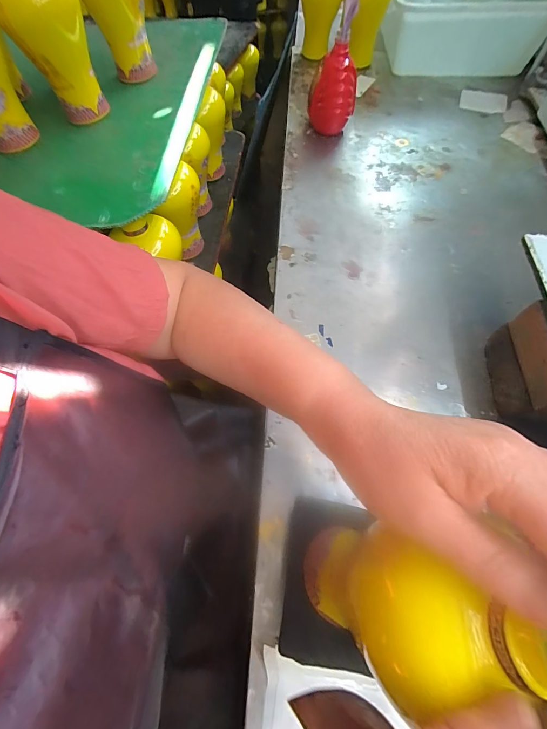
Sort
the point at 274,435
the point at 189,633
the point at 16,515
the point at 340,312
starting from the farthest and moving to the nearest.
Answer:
the point at 340,312 > the point at 274,435 > the point at 189,633 > the point at 16,515

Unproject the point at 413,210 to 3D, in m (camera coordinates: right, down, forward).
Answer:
(0.248, -0.283, 0.612)

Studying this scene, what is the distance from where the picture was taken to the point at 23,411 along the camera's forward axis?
7.23 inches

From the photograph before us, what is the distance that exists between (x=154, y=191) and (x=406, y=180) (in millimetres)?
494

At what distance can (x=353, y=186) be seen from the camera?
635 mm

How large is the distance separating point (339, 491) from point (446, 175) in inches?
24.76

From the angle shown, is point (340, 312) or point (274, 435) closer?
point (274, 435)

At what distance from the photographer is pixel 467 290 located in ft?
1.760

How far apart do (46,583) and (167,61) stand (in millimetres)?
731

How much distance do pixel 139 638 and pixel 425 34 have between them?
1.147 metres

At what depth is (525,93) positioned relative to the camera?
76.8 centimetres

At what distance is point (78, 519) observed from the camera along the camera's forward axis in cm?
19.4

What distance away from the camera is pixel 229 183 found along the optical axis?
2.454ft

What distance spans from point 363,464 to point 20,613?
0.183m

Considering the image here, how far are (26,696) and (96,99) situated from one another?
0.635 metres

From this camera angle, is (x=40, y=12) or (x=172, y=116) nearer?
(x=40, y=12)

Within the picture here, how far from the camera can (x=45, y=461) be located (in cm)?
18.7

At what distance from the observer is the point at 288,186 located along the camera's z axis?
625mm

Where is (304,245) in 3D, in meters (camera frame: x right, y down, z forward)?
(0.049, -0.206, 0.568)

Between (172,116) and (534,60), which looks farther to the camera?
(534,60)

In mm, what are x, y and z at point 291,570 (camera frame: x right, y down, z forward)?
(15, 201, 364)

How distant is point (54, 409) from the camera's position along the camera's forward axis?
204 millimetres

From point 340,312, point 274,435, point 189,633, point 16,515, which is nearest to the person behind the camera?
point 16,515
